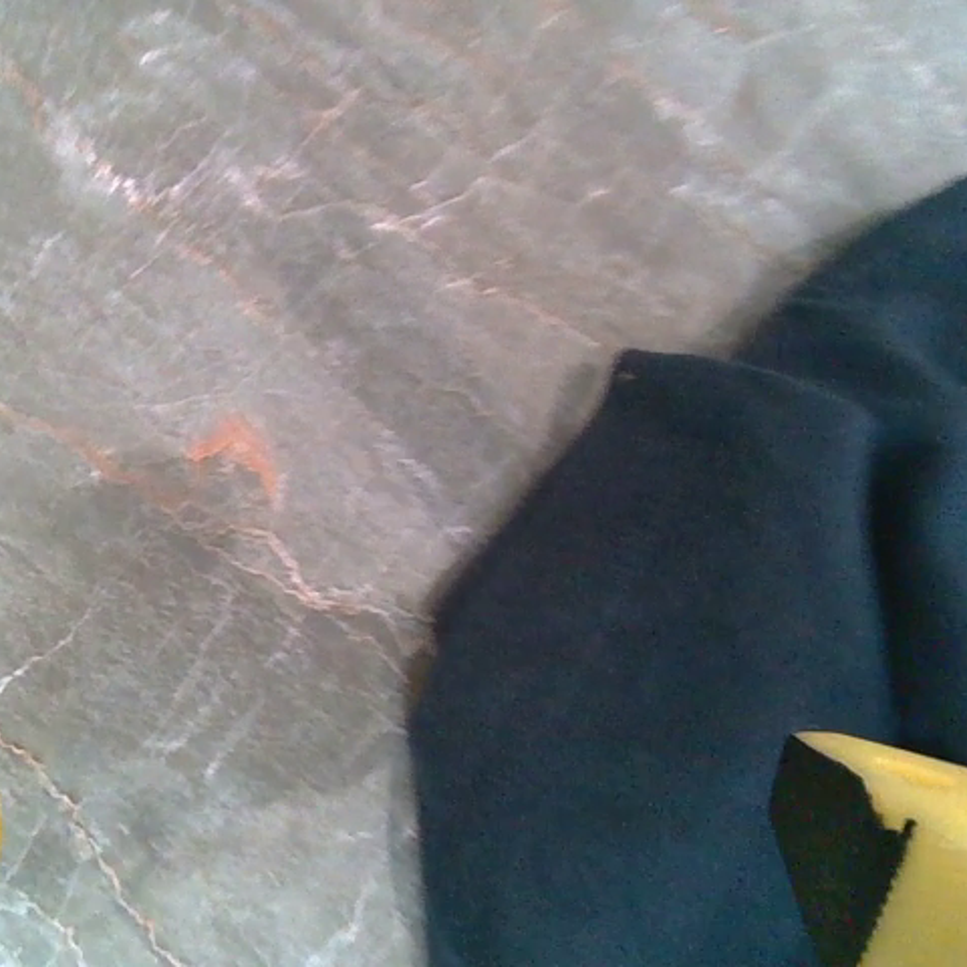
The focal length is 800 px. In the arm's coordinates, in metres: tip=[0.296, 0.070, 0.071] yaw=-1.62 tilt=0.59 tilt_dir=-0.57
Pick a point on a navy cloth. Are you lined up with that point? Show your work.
Navy cloth: at (772, 548)
Going straight down, the gripper lands at: (288, 686)
Error right in the image ≈ 0.083 m
Error up in the image ≈ 0.024 m
Image right, in the arm's axes = (cos(yaw), sin(yaw)) = (cos(-1.62), sin(-1.62)) = (-0.049, -0.999)
Image up, in the arm's axes = (-sin(yaw), cos(yaw)) = (0.999, -0.049)
Move = error right × image right + error up × image up = 0.083 × (-0.049, -0.999) + 0.024 × (0.999, -0.049) = (0.020, -0.084) m
New position = tip + move = (0.296, 0.070) + (0.020, -0.084) = (0.316, -0.014) m
Length of the move = √(0.020² + (-0.084)²) = 0.086 m
Lined up (within 0.02 m)? 0.086 ≥ 0.02, so no
